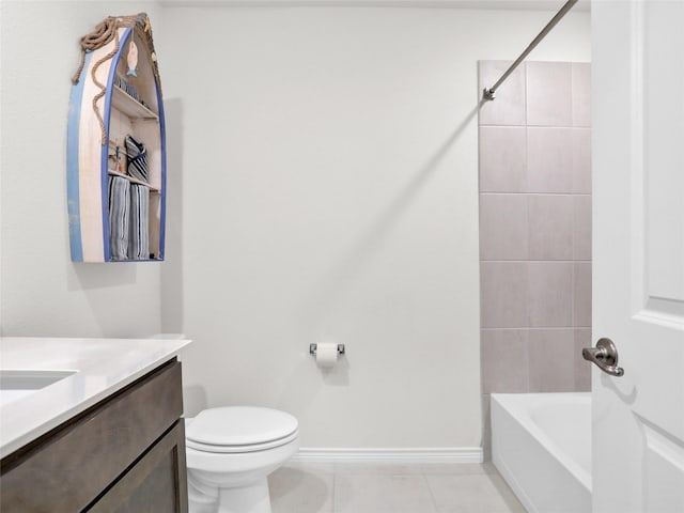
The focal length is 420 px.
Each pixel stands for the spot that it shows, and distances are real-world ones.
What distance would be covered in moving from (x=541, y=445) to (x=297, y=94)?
192 centimetres

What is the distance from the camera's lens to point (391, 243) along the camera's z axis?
2.15 meters

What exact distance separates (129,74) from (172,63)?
675mm

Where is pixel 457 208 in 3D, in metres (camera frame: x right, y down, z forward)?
(0.60, -0.25, 2.16)

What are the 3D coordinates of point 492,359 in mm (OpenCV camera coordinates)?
(777, 534, 2162)

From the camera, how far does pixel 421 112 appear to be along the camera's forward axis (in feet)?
7.06

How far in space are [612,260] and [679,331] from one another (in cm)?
21

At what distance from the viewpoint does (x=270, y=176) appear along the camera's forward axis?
215 cm

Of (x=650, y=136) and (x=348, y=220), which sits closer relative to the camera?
(x=650, y=136)

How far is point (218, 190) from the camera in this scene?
7.04 feet

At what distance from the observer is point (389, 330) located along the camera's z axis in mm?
2162

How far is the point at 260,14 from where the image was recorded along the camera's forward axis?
2.13 metres

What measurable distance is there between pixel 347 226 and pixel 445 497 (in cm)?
133

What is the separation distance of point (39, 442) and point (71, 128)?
1.14 m

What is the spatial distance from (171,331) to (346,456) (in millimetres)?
1111

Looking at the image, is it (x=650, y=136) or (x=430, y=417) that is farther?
(x=430, y=417)

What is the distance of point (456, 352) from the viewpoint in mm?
2172

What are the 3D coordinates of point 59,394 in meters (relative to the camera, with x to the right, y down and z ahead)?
(-0.45, 0.22, 0.67)

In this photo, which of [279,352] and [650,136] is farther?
[279,352]

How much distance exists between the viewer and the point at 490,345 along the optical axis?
7.09ft

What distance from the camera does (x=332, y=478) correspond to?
2016 millimetres
